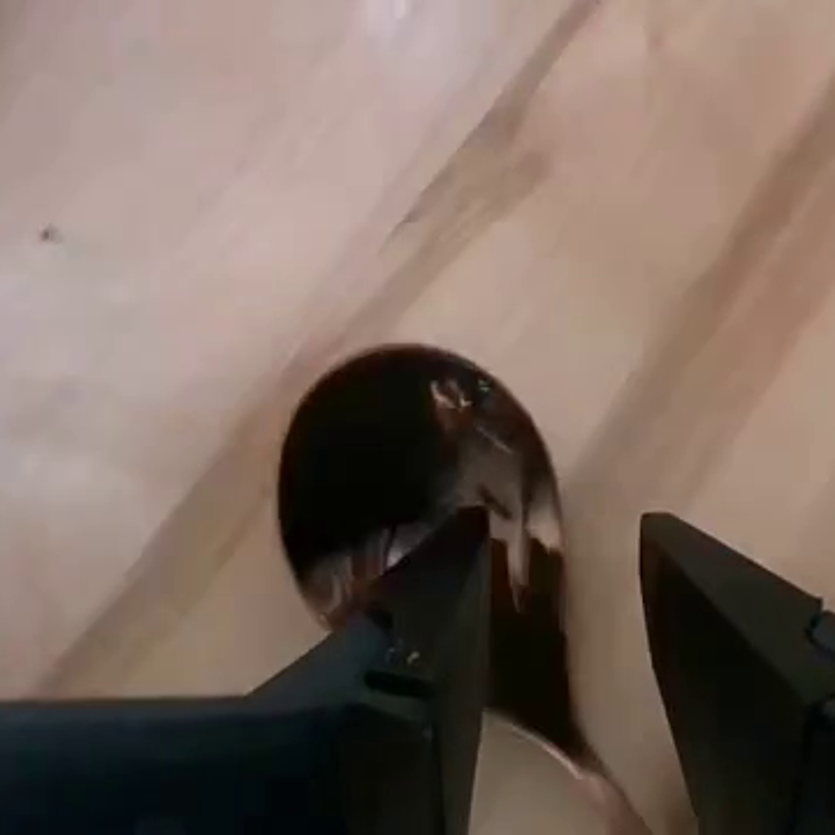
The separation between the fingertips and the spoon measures 3.0 cm.
